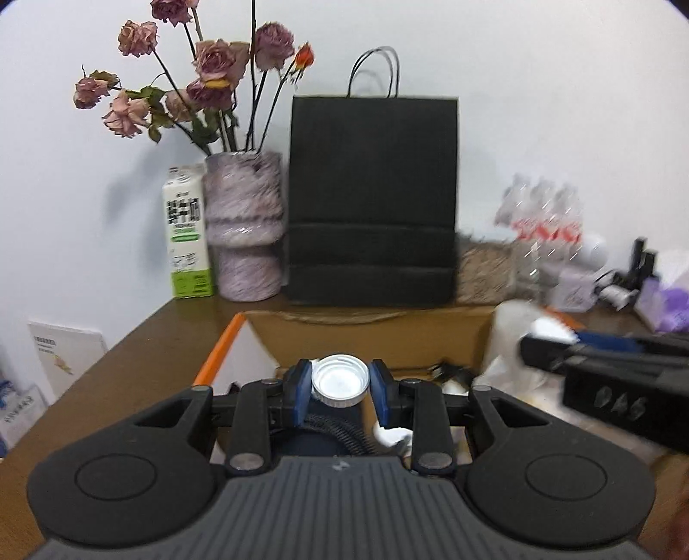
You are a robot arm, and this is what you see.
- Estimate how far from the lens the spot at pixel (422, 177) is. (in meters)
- 0.450 meters
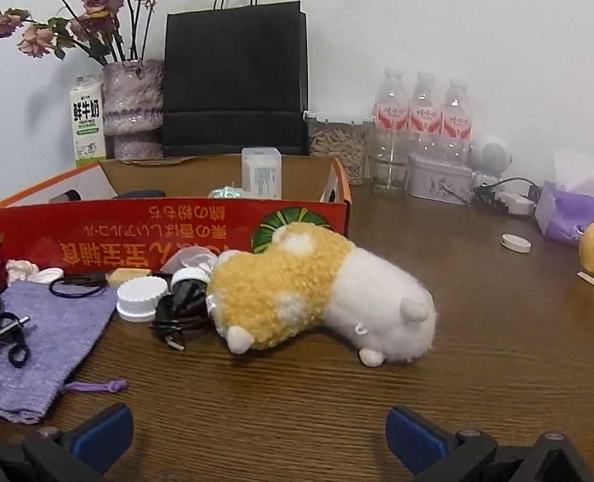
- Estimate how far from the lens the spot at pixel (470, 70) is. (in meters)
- 0.680 meters
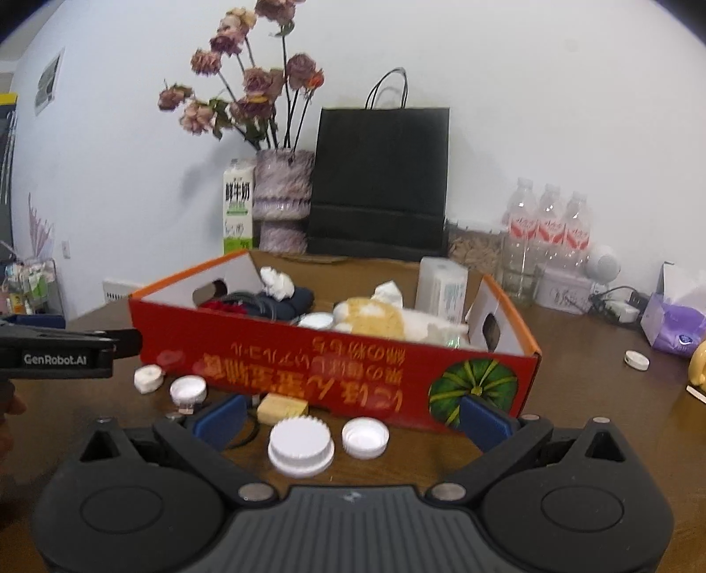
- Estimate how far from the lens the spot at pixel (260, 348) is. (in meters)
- 0.225 meters
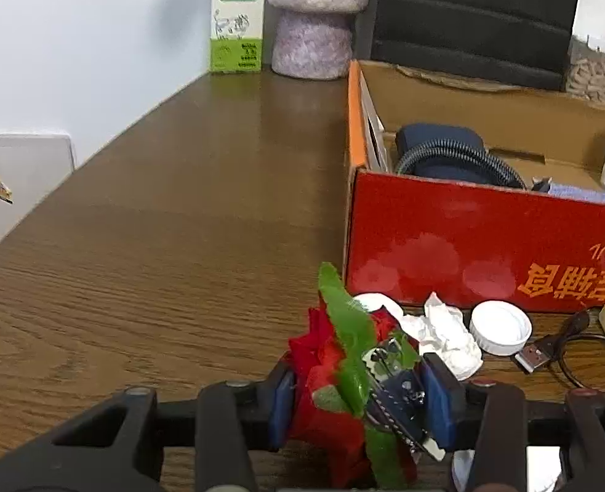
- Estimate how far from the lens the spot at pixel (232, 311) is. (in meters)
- 0.226 meters
